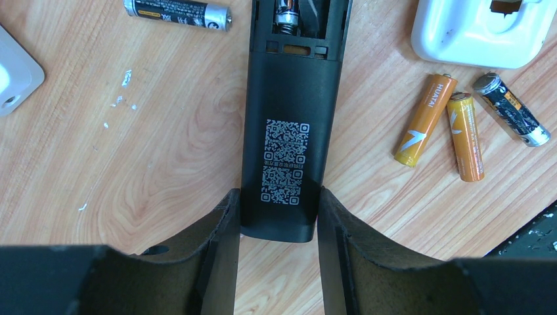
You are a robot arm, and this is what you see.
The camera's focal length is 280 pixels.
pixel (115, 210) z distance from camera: 6.2 inches
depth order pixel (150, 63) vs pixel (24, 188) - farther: Pixel (24, 188)
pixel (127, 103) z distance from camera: 5.4 inches
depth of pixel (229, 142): 5.6 inches
